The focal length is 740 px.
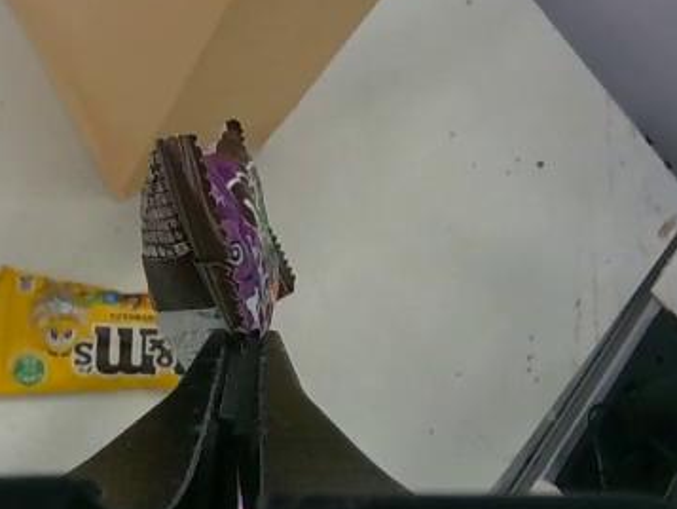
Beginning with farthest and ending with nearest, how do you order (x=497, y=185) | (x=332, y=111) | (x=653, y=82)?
1. (x=653, y=82)
2. (x=497, y=185)
3. (x=332, y=111)

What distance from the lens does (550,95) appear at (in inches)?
25.62

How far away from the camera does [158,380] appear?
37.4 centimetres

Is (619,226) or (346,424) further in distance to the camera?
(619,226)

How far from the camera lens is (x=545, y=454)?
0.51 metres

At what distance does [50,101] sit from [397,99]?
25.4 centimetres

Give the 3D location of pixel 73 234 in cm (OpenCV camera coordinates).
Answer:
(-14.6, -1.1, 39.7)

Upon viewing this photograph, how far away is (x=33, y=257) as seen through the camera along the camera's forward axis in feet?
1.25

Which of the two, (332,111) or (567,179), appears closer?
(332,111)

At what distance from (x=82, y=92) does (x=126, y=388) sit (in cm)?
16.1

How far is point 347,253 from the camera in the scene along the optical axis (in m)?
0.48

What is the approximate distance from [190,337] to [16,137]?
0.31 m

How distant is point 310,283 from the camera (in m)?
0.46

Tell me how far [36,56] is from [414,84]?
279 mm

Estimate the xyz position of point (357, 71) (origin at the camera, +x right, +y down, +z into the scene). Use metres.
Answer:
(0.013, -0.134, 0.547)

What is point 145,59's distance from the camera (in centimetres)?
32.3

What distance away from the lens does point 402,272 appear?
503 mm

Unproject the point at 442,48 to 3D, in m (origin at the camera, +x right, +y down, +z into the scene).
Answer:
(0.083, -0.166, 0.605)

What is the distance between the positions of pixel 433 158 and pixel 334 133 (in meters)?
0.08

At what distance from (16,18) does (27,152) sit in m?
0.09

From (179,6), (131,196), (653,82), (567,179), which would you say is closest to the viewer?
(179,6)

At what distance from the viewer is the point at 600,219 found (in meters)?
0.63

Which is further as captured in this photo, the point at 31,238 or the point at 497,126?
the point at 497,126
